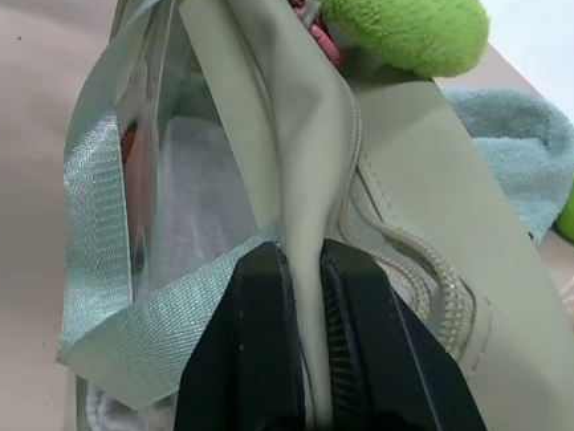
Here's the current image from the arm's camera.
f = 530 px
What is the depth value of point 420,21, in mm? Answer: About 132mm.
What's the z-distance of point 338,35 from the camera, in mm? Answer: It's about 140mm away.
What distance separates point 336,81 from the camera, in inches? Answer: 4.9in from the camera.
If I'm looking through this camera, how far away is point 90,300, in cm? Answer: Point 90,300 sits about 17.3cm away.
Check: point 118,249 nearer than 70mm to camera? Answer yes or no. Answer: no
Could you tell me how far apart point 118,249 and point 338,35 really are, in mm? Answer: Estimated: 93mm.
